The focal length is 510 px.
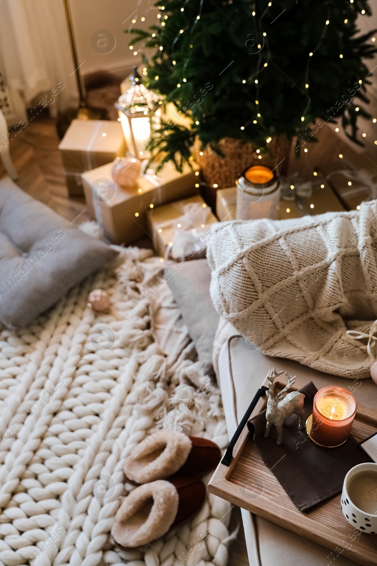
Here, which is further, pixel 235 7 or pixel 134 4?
pixel 134 4

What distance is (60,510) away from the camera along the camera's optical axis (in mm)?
1199

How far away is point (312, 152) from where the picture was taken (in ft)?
7.38

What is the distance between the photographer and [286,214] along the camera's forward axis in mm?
1723

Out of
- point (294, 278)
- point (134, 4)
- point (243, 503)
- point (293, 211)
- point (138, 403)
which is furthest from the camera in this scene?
point (134, 4)

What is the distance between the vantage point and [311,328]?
1163mm

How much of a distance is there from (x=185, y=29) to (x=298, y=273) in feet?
2.81

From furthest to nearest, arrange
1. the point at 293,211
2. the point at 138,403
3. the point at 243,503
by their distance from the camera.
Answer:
1. the point at 293,211
2. the point at 138,403
3. the point at 243,503

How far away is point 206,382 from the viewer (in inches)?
54.9

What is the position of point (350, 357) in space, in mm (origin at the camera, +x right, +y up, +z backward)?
(352, -161, -1121)

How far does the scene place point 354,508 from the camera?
822 mm

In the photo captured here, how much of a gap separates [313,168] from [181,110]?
25.8 inches

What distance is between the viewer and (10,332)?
1538 millimetres

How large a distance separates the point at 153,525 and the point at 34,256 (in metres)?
0.89

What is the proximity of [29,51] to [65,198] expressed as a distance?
0.72 meters

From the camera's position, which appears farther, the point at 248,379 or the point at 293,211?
the point at 293,211

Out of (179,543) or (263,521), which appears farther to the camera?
(179,543)

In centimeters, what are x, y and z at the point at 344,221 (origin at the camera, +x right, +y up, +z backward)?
(35, 14, -113)

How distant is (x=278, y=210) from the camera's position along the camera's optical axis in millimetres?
1728

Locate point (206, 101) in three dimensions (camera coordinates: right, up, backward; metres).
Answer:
(0.05, 0.54, -1.49)

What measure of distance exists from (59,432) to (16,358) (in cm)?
28

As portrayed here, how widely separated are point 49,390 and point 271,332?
0.65 m

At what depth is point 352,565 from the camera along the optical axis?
868 millimetres
